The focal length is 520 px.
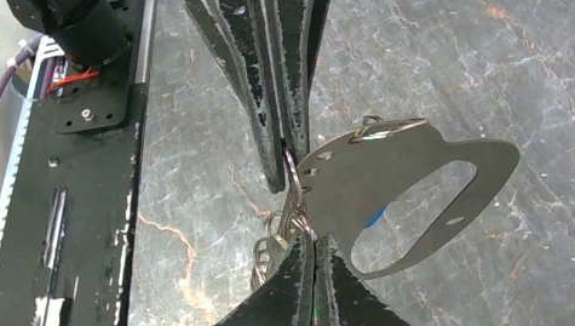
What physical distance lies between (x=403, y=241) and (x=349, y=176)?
24.5 cm

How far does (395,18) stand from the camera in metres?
0.490

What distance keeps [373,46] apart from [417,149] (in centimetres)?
34.6

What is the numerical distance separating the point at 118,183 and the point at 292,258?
372 millimetres

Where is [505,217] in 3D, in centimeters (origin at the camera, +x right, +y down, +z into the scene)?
(16.0, 4.0, 37.2)

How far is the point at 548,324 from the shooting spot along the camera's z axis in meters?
0.328

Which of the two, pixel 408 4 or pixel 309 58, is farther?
pixel 408 4

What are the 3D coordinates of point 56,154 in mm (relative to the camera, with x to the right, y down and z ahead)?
(-210, -7, 491)

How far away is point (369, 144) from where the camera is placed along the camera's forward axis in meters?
0.146

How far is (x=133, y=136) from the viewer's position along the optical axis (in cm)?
48.6

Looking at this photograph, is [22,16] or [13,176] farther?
[13,176]

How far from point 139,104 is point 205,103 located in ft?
0.213

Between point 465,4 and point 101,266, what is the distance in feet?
1.290

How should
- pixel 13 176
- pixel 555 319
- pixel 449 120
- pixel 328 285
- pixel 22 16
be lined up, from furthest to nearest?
pixel 13 176, pixel 22 16, pixel 449 120, pixel 555 319, pixel 328 285

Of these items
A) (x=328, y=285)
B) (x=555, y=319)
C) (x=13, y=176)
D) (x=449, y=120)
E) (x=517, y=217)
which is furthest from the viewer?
(x=13, y=176)

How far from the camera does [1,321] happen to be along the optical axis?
1.369ft

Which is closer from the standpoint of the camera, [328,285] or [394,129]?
[328,285]

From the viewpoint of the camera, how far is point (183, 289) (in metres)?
0.401

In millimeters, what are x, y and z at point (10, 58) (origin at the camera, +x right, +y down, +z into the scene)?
(-292, -110, 576)

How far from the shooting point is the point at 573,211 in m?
0.361

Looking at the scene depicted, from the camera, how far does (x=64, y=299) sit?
1.367ft

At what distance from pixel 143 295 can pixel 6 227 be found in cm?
15.1

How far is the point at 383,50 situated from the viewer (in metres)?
0.474
